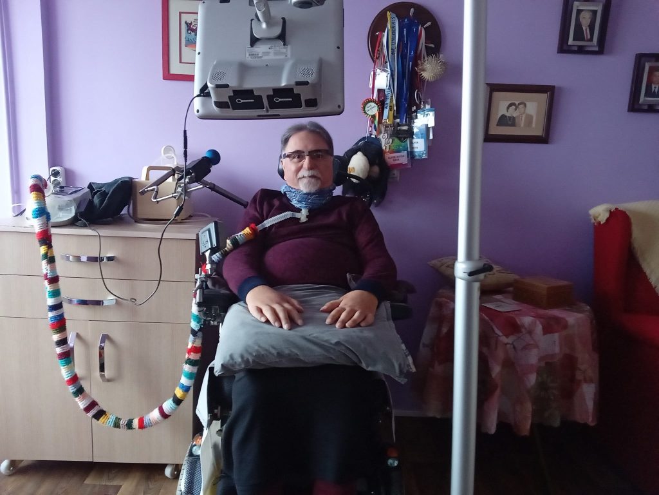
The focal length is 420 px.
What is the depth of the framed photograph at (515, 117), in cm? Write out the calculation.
Edges: (486, 113), (552, 113)
Physical size ~ 27.5 cm
Size in the image = 552 - 486 = 66 px
Depth = focal length * physical size / size in the image = 420 * 27.5 / 66 = 175.0 cm
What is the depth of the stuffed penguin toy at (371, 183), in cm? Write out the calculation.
Edges: (369, 135), (369, 204)
Physical size ~ 27.1 cm
Size in the image = 204 - 135 = 69 px
Depth = focal length * physical size / size in the image = 420 * 27.1 / 69 = 165.0 cm
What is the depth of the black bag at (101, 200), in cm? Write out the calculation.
Edges: (77, 219), (133, 179)
Physical size ~ 23.6 cm
Size in the image = sqrt((133 - 77)**2 + (219 - 179)**2) = 69 px
Depth = focal length * physical size / size in the image = 420 * 23.6 / 69 = 143.7 cm
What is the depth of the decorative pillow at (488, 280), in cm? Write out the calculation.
Edges: (431, 260), (511, 286)
Physical size ~ 33.4 cm
Size in the image = sqrt((511 - 431)**2 + (286 - 260)**2) = 84 px
Depth = focal length * physical size / size in the image = 420 * 33.4 / 84 = 167.0 cm
